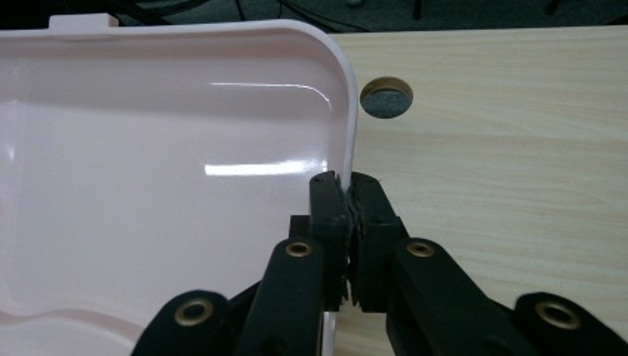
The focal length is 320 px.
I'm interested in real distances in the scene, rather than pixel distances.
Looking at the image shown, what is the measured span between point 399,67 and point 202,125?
0.216m

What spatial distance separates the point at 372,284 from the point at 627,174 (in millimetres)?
273

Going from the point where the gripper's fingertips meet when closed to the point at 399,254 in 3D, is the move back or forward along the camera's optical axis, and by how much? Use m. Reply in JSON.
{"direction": "back", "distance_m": 0.042}

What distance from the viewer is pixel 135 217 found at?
19.2 centimetres

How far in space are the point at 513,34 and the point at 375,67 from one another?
133 mm

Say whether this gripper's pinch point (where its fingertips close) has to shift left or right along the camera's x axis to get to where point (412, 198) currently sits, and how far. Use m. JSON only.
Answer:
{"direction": "right", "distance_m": 0.072}

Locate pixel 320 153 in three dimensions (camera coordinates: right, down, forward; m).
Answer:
(0.004, -0.012, 0.168)

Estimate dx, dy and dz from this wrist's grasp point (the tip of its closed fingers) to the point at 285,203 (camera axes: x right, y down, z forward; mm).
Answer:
(-24, 7, 57)

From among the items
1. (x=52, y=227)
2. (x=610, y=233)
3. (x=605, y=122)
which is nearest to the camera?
(x=52, y=227)

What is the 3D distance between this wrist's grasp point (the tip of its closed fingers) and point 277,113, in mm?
78

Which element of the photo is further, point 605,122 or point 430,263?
point 605,122

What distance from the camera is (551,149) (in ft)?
0.842

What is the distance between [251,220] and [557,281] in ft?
0.699

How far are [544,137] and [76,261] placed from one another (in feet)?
1.154

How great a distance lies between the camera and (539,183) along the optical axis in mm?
248

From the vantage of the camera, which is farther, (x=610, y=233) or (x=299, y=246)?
(x=610, y=233)

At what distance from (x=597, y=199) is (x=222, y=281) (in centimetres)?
26.9

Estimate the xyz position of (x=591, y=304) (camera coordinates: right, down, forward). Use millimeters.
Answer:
(184, 84, 212)

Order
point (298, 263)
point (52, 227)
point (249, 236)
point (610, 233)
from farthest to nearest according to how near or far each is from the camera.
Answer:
point (610, 233), point (52, 227), point (249, 236), point (298, 263)

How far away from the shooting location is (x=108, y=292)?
191 millimetres

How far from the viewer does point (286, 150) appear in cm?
17.2

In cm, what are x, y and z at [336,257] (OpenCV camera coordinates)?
(0.6, 2.0, 8.0)

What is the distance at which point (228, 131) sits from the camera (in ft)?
0.592

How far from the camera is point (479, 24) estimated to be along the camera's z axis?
1.104 metres

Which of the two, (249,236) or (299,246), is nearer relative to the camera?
(299,246)

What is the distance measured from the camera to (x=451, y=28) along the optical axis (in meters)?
1.127

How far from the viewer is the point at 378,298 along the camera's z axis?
0.079 m
